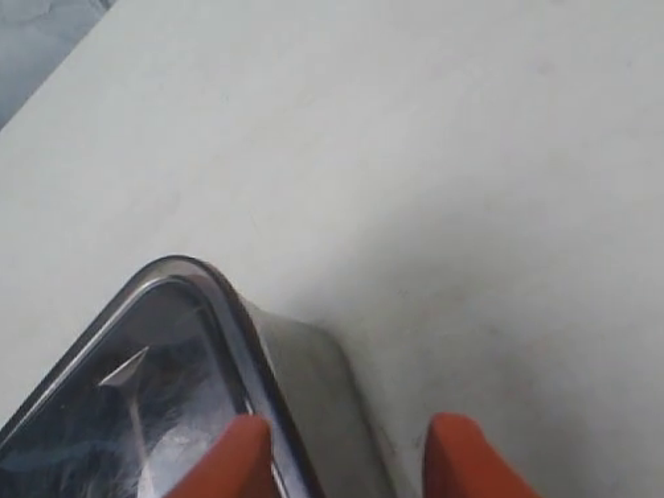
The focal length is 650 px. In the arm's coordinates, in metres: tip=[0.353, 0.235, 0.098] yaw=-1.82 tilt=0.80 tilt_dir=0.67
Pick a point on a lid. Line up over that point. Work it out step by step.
Lid: at (76, 443)
Where the gripper would land: (576, 421)
Error right in the picture ≈ -0.137 m
Error up in the picture ≈ -0.011 m
Picture right, in the arm's axes = (cos(yaw), sin(yaw)) = (cos(-1.82), sin(-1.82)) = (-0.247, -0.969)
Picture up, in the arm's axes = (-sin(yaw), cos(yaw)) = (0.969, -0.247)
Move = error right * picture right + error up * picture up = -0.137 * (-0.247, -0.969) + (-0.011) * (0.969, -0.247) = (0.023, 0.135) m
Goal = tip + move = (0.353, 0.235) + (0.023, 0.135) = (0.376, 0.370) m
Length of the move = sqrt(0.023^2 + 0.135^2) = 0.137 m
Lined up before the move (within 0.02 m)? 0.137 >= 0.02, so no
